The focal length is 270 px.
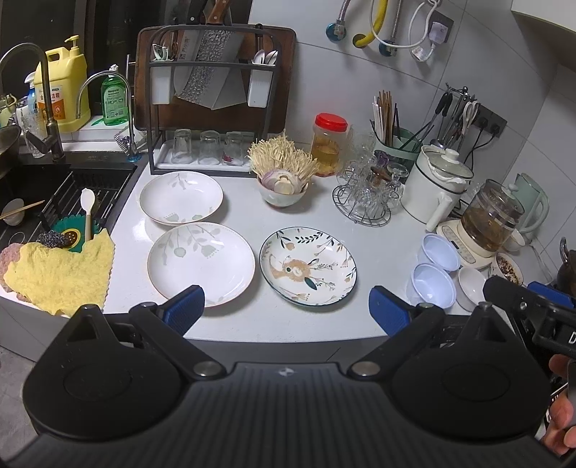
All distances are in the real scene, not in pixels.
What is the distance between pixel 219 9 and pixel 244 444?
1.983ft

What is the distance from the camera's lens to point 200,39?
43.7 centimetres

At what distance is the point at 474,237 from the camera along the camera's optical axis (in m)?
0.607

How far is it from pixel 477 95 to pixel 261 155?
812mm

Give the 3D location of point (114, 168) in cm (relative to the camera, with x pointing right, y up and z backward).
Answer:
(-48.0, 16.4, -62.4)

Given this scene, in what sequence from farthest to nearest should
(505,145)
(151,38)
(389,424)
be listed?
1. (505,145)
2. (151,38)
3. (389,424)

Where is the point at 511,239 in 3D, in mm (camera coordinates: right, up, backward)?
(759, -42, -680)

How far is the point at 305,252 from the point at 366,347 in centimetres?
21.9

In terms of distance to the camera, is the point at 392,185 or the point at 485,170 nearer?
the point at 392,185

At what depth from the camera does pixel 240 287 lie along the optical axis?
16.76 inches

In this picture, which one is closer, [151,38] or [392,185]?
[151,38]

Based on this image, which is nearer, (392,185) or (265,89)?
(265,89)

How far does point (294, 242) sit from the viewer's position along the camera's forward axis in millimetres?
544

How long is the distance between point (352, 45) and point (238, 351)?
77.2 cm

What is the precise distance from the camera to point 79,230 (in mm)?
533

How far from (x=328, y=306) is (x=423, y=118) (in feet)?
2.323

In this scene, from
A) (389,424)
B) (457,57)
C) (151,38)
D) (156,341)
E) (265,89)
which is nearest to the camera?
(389,424)

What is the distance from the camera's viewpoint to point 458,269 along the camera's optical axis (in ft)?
1.815

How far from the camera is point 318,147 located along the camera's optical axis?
740mm

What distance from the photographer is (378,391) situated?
51 mm

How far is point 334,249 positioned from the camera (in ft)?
1.773

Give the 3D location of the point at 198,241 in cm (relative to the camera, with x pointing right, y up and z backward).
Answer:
(-16.9, -2.5, -49.1)

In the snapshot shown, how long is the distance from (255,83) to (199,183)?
26.4 centimetres
